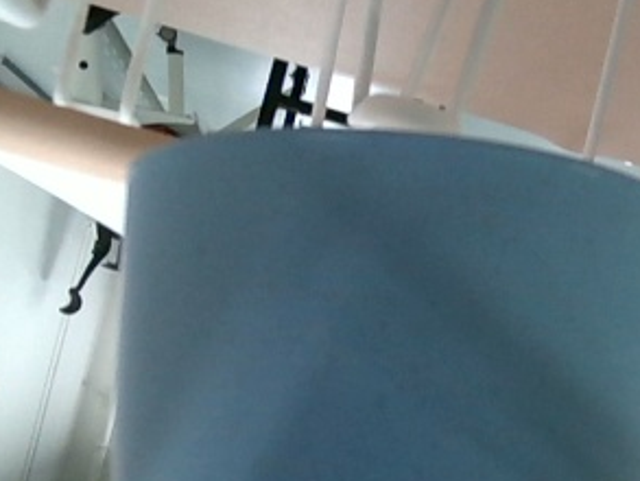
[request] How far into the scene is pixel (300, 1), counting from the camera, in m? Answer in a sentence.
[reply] Seen from the camera, pixel (300, 1) lies at a depth of 0.528 m.
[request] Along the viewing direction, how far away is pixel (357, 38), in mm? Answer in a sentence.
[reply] Looking through the camera, pixel (357, 38) is about 563 mm away.
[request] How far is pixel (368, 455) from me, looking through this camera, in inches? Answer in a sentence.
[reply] Pixel (368, 455) lies at roughly 3.3 in from the camera.
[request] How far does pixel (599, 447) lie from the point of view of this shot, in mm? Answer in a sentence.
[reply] Relative to the camera, pixel (599, 447) sits at a depth of 89 mm.
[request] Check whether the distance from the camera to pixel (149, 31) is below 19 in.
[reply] yes
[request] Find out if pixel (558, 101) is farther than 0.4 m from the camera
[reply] yes
